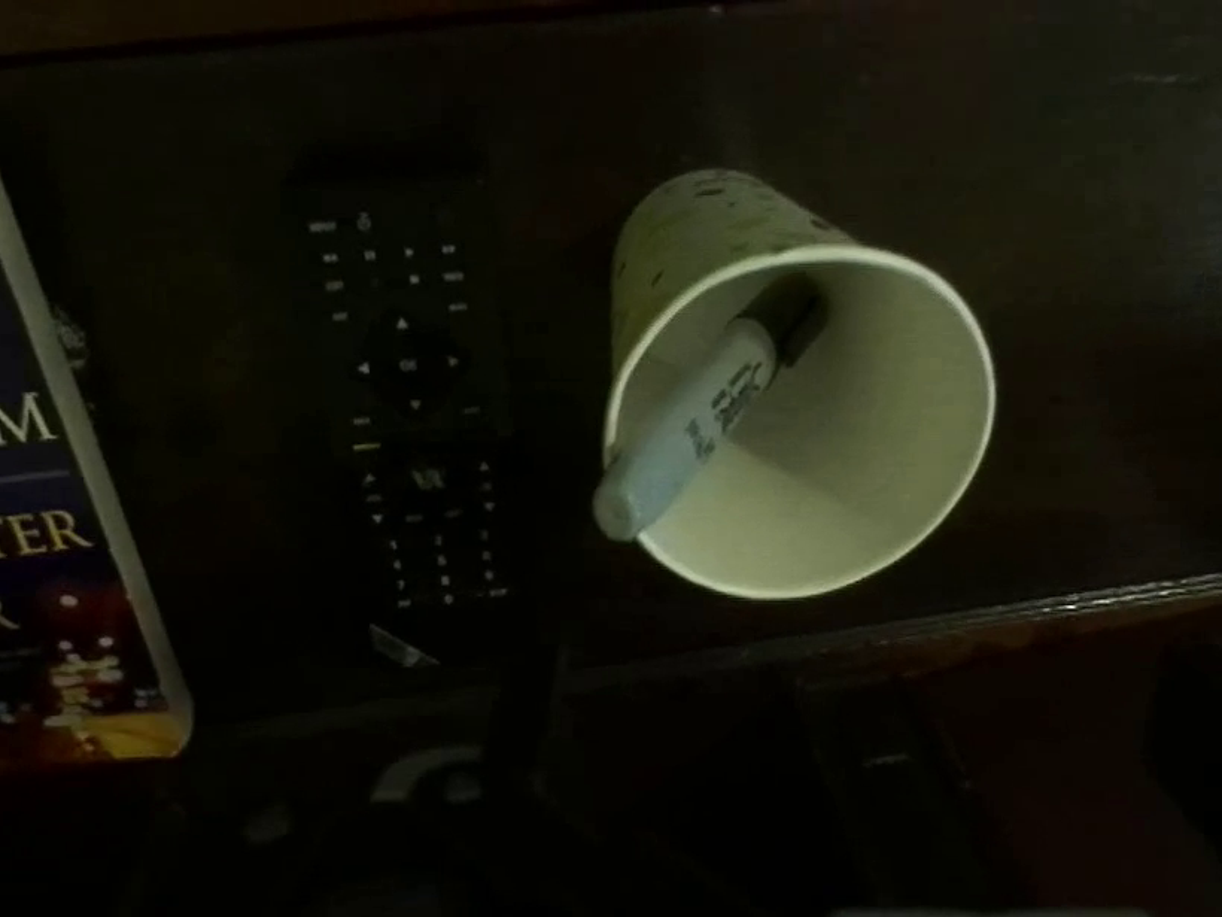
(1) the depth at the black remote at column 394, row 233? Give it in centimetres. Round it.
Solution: 29 centimetres.
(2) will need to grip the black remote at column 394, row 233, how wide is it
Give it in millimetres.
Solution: 51 millimetres.
